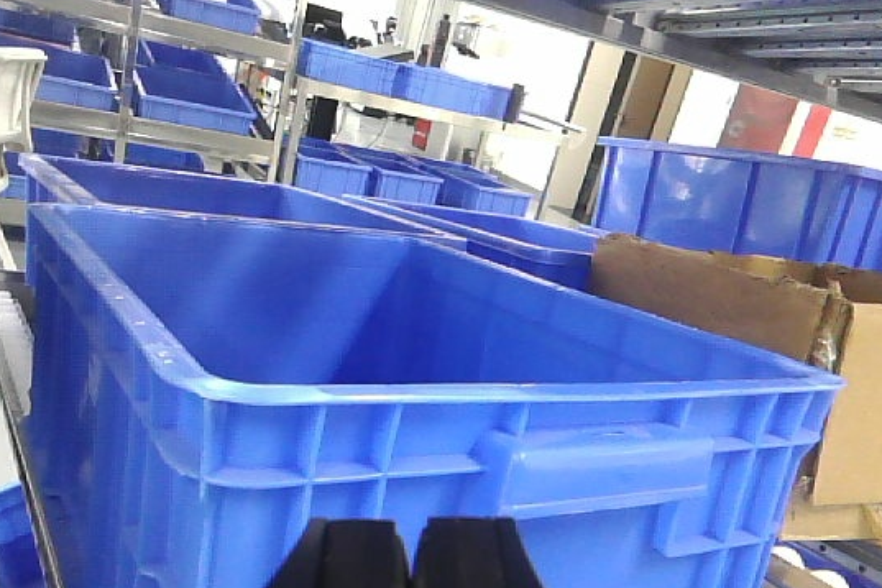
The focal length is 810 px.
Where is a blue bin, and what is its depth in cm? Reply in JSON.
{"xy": [383, 312], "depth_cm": 72.1}
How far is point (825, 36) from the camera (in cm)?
104.4
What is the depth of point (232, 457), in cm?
24.2
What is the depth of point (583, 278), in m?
0.90
